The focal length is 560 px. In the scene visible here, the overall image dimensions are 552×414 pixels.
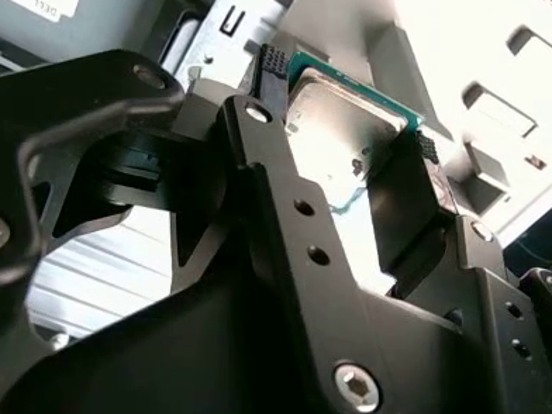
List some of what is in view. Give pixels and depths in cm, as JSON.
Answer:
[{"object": "cpu", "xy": [341, 114], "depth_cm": 15.1}]

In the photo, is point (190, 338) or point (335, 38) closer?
point (190, 338)

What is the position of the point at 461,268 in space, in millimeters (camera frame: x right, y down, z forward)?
(39, 13, 116)

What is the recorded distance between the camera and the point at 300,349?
0.069m

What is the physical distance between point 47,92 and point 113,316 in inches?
20.51

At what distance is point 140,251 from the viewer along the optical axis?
1.713ft

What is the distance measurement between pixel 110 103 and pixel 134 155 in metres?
0.012

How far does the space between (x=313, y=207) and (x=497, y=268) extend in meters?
0.050

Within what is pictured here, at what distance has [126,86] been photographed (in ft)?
0.347

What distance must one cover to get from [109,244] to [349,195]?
0.394m

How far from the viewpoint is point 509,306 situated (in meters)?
0.103

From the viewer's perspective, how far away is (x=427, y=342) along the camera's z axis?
0.093 m

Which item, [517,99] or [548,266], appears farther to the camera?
[548,266]

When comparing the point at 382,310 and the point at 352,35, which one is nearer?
the point at 382,310

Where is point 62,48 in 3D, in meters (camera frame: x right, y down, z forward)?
(-0.086, -0.064, 0.234)

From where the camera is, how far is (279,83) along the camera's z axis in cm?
14.1

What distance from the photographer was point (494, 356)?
0.088 m

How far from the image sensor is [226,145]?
0.358 feet
